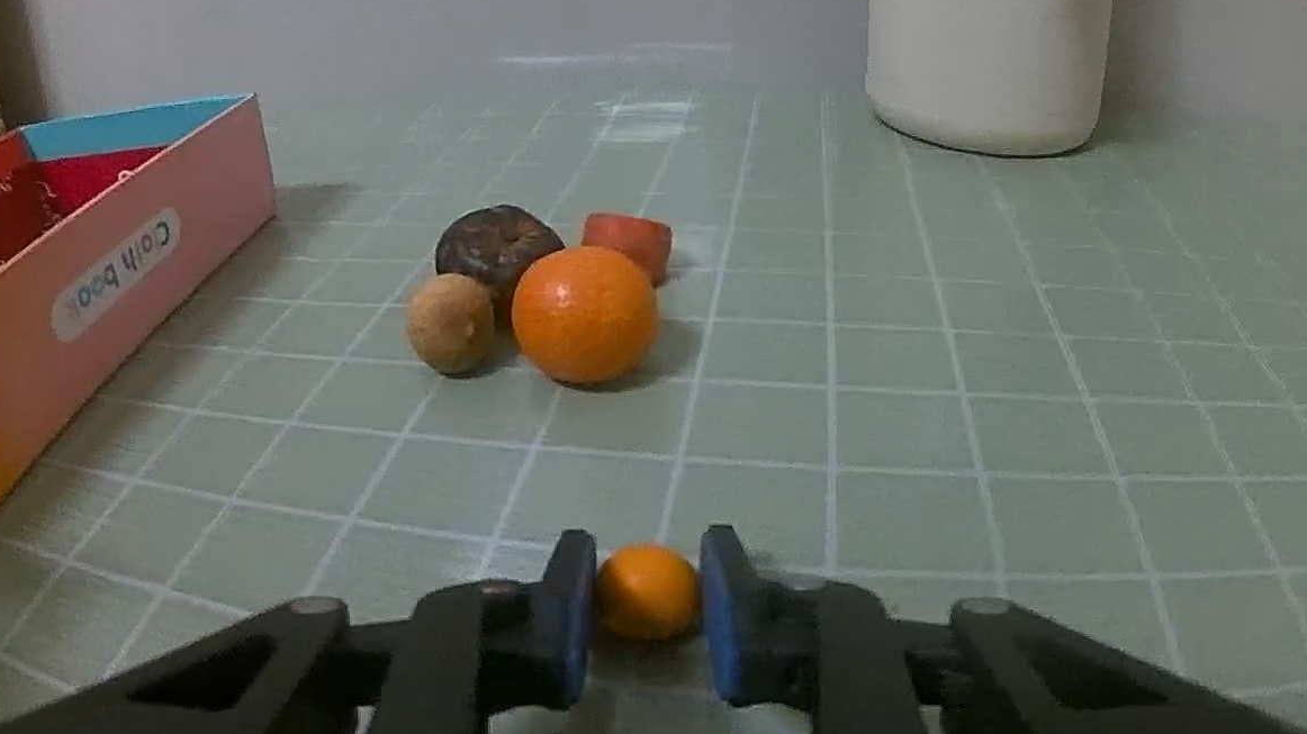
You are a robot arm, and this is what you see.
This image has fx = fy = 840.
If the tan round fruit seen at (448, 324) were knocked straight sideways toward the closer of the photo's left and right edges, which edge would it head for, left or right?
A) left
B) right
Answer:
A
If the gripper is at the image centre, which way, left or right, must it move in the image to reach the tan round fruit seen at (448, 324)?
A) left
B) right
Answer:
A
